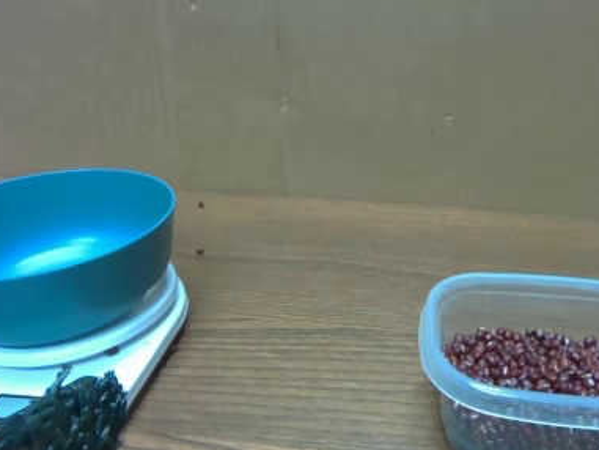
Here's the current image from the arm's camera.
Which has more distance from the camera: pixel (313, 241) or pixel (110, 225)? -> pixel (313, 241)
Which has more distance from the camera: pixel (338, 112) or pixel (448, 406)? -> pixel (338, 112)
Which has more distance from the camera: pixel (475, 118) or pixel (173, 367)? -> pixel (475, 118)
